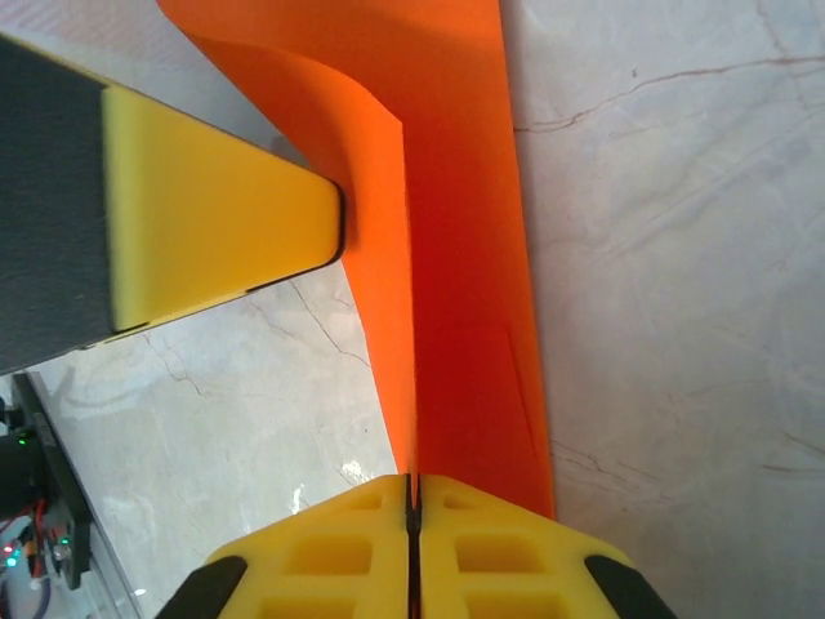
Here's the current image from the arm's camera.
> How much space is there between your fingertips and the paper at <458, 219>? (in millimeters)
My estimate: 52 millimeters.
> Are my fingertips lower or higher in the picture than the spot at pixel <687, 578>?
In the picture, the fingertips appear higher than the spot at pixel <687, 578>.
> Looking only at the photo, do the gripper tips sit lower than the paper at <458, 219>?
Yes.
